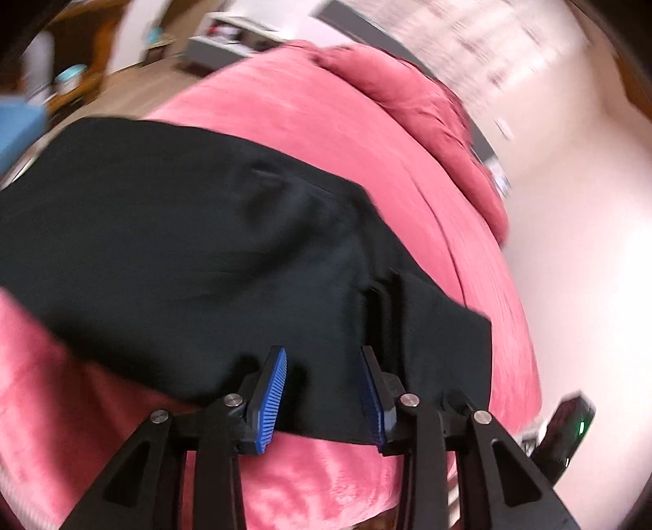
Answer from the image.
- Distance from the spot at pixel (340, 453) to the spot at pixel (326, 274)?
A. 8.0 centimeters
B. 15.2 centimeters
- B
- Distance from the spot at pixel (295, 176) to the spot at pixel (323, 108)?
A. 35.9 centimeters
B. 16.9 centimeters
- A
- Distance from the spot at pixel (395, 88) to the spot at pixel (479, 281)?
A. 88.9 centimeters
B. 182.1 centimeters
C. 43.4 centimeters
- A
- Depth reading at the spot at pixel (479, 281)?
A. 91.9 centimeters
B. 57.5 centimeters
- B
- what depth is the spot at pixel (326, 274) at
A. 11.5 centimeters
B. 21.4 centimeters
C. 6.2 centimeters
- B
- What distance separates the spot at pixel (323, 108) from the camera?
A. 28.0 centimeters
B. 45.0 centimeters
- B
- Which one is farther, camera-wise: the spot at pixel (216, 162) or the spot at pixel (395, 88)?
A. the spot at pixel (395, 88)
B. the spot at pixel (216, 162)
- A
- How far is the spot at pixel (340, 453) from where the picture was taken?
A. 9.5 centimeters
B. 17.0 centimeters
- B
